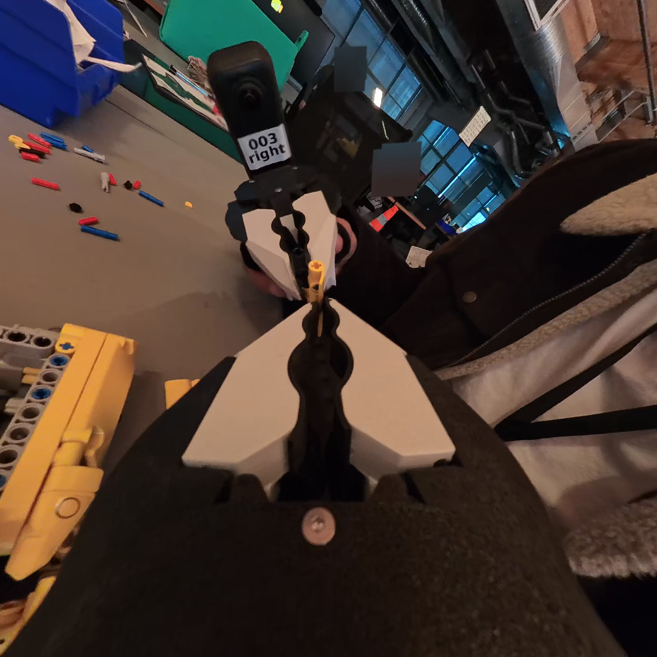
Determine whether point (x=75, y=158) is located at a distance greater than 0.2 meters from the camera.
yes

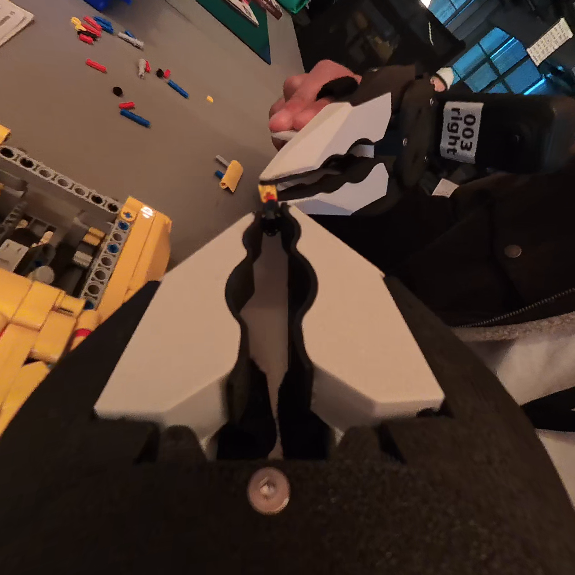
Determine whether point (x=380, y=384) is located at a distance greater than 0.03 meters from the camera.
yes

